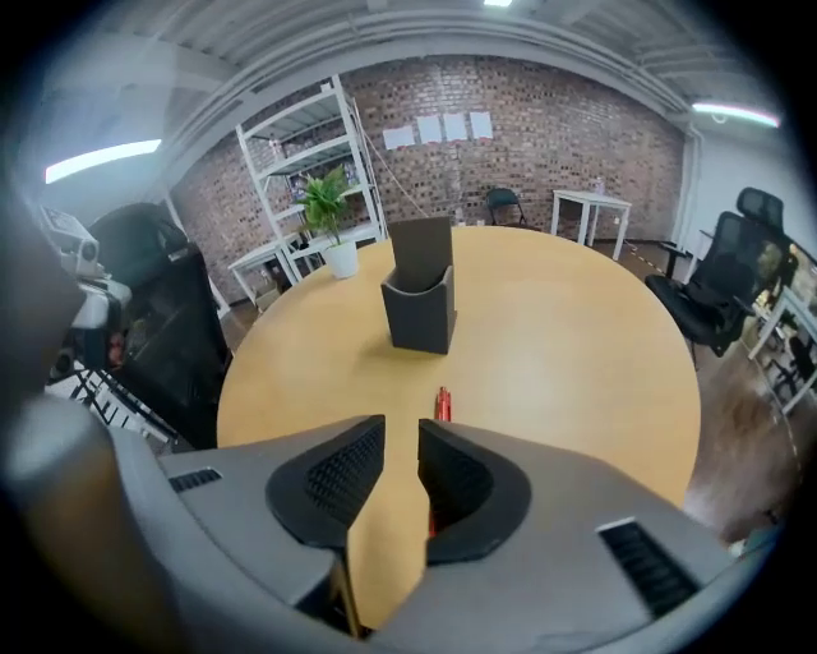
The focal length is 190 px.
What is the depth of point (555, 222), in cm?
186.0
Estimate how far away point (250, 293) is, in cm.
207.0
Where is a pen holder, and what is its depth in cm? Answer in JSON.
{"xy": [421, 300], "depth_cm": 22.3}
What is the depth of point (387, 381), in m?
0.24
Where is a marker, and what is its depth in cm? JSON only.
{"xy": [442, 405], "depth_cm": 19.4}
